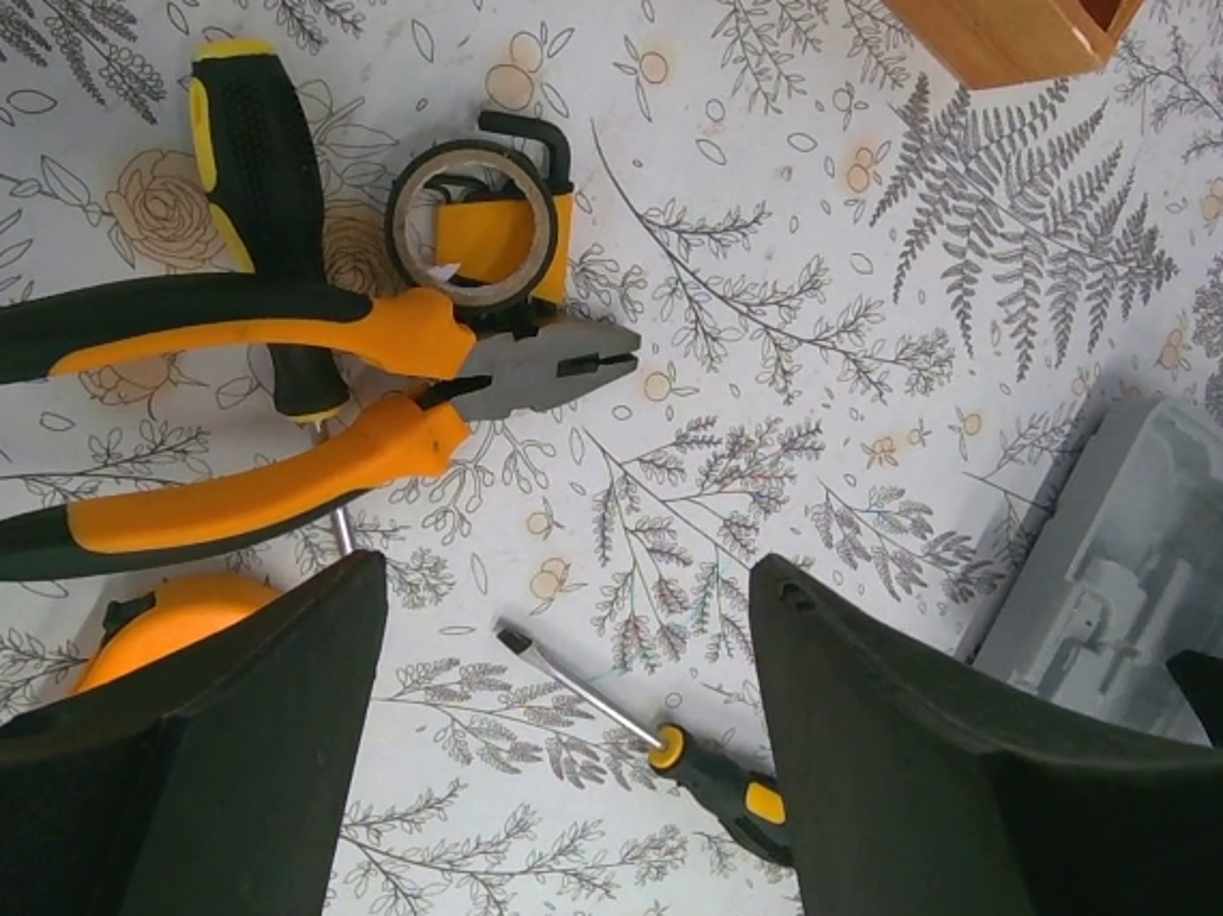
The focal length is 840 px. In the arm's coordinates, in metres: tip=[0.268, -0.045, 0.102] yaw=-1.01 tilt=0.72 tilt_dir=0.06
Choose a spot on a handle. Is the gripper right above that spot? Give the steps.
Handle: at (395, 440)
Spot straight below the gripper: (458, 469)
Gap right in the picture ≈ -0.016 m
Gap up in the picture ≈ 0.010 m
Picture right, in the arm's axes = (cos(yaw), sin(yaw)) = (cos(-1.01), sin(-1.01)) = (0.532, -0.847)
Picture up, in the arm's axes = (-sin(yaw), cos(yaw)) = (0.847, 0.532)
Move = gap right × picture right + gap up × picture up = -0.016 × (0.532, -0.847) + 0.010 × (0.847, 0.532) = (0.000, 0.019) m
New position = tip + move = (0.268, -0.045) + (0.000, 0.019) = (0.268, -0.026) m
Length of the move = √(0.000² + 0.019²) = 0.019 m
Lined up (within 0.02 m)? 0.019 < 0.02, so yes
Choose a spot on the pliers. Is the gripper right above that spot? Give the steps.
Pliers: at (552, 357)
Spot straight below the gripper: (458, 469)
Gap right in the picture ≈ 0.027 m
Gap up in the picture ≈ 0.027 m
Picture right, in the arm's axes = (cos(yaw), sin(yaw)) = (cos(-1.01), sin(-1.01)) = (0.532, -0.847)
Picture up, in the arm's axes = (-sin(yaw), cos(yaw)) = (0.847, 0.532)
Move = gap right × picture right + gap up × picture up = 0.027 × (0.532, -0.847) + 0.027 × (0.847, 0.532) = (0.037, -0.009) m
New position = tip + move = (0.268, -0.045) + (0.037, -0.009) = (0.305, -0.054) m
Length of the move = √(0.037² + (-0.009)²) = 0.038 m
Lined up (within 0.02 m)? 0.038 ≥ 0.02, so no
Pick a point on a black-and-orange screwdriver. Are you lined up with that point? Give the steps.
Black-and-orange screwdriver: at (743, 796)
Spot straight below the gripper: (458, 469)
Gap right in the picture ≈ 0.096 m
Gap up in the picture ≈ -0.126 m
Picture right, in the arm's axes = (cos(yaw), sin(yaw)) = (cos(-1.01), sin(-1.01)) = (0.532, -0.847)
Picture up, in the arm's axes = (-sin(yaw), cos(yaw)) = (0.847, 0.532)
Move = gap right × picture right + gap up × picture up = 0.096 × (0.532, -0.847) + (-0.126) × (0.847, 0.532) = (-0.056, -0.148) m
New position = tip + move = (0.268, -0.045) + (-0.056, -0.148) = (0.212, -0.193) m
Length of the move = √((-0.056)² + (-0.148)²) = 0.158 m
Lined up (within 0.02 m)? 0.158 ≥ 0.02, so no
